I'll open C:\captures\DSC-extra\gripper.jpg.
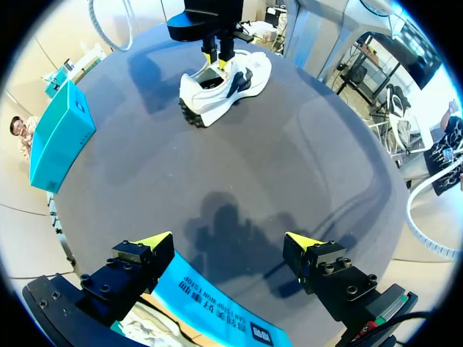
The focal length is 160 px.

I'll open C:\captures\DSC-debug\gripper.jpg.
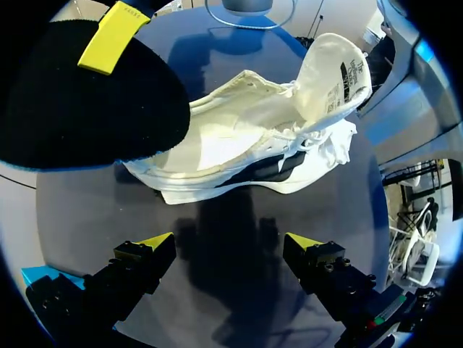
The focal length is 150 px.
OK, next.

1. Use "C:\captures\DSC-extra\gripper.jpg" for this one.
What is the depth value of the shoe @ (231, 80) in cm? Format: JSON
{"value_cm": 27.3}
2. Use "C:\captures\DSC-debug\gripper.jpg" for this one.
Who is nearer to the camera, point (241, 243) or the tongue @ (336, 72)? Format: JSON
{"value": "tongue @ (336, 72)"}
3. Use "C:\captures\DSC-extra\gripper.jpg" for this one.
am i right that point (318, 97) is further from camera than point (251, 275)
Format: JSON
{"value": true}
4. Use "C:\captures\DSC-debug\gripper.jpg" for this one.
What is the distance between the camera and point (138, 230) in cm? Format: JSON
{"value_cm": 17.9}
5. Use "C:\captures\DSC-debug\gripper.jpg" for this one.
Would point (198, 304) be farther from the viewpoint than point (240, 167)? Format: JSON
{"value": true}
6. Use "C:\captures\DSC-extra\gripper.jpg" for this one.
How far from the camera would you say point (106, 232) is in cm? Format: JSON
{"value_cm": 26.3}
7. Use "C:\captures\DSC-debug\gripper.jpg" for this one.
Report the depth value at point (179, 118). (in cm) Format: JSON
{"value_cm": 8.9}
